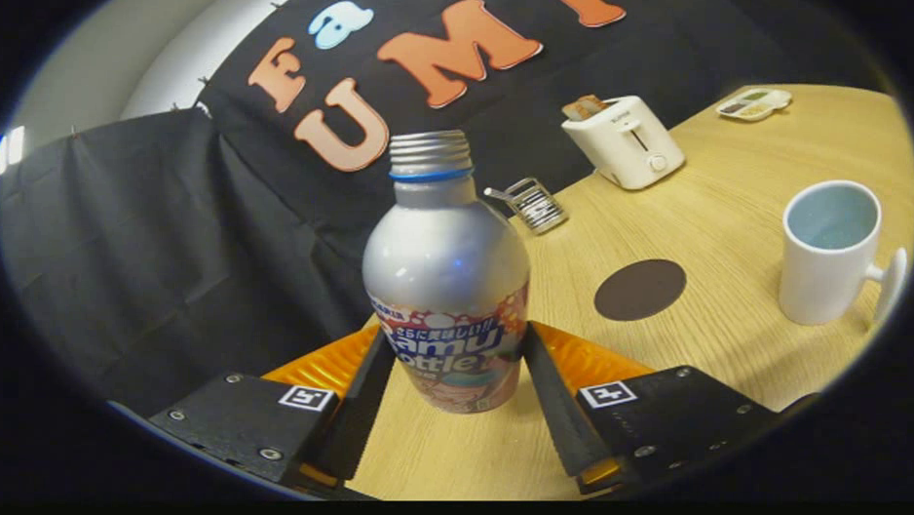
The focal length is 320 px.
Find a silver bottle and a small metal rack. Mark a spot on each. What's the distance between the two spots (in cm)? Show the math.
Silver bottle: pixel (444, 271), depth: about 10.3 cm
Small metal rack: pixel (535, 205), depth: about 61.2 cm
Difference across the image: about 18.2 cm
Depth difference = 61.2 - 10.3 = 50.9 cm
Straight-line distance = sqrt(difference across the image^2 + depth difference^2) = sqrt(18.2^2 + 50.9^2) = 54.1 cm
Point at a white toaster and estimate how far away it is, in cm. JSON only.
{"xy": [625, 141], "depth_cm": 42.0}
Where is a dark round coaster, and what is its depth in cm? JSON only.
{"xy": [639, 289], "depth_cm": 29.1}
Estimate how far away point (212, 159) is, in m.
1.041
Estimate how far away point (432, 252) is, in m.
0.105
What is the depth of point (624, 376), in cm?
8.7
